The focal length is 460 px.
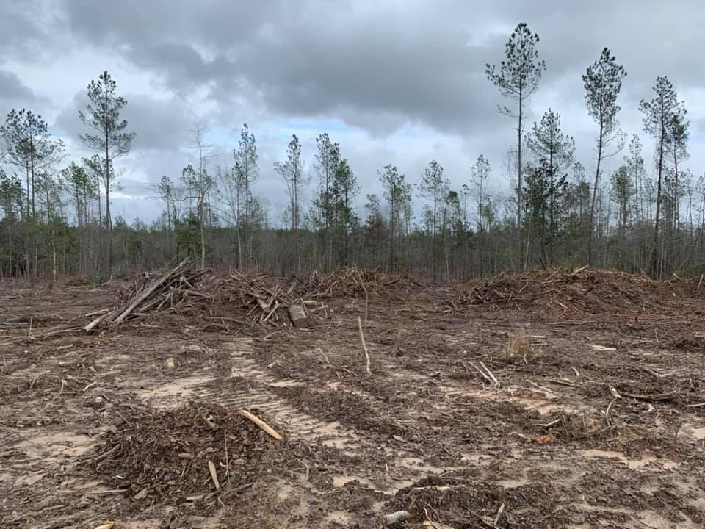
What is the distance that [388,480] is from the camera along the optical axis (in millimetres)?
3482

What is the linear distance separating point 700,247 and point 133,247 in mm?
50799

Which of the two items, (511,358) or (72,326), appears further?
(72,326)

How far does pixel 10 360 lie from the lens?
7.65 metres

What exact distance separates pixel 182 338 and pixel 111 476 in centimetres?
675

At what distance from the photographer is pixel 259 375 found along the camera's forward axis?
6977 millimetres

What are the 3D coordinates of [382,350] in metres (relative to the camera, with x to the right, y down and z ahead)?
(0.60, 1.67, 8.91)

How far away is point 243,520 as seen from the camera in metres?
2.88

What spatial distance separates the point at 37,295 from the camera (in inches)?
792

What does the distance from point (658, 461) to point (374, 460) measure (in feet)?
7.80

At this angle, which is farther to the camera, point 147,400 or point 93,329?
point 93,329

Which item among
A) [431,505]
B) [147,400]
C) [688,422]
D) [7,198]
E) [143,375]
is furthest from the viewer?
[7,198]

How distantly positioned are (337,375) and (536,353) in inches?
140

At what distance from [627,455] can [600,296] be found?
1231 centimetres

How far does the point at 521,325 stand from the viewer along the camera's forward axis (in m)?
12.0

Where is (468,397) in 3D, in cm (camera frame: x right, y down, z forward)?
(143, 162, 559)

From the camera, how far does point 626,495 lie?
325 cm

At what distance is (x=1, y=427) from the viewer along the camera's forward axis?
4652 millimetres

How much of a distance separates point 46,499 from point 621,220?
4241 cm

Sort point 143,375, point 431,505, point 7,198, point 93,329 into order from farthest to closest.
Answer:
point 7,198 > point 93,329 > point 143,375 > point 431,505

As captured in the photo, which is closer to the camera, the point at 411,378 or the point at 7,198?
the point at 411,378

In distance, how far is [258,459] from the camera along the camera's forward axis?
3.63m

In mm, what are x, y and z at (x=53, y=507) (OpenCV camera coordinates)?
(-2031, 1651, 3105)
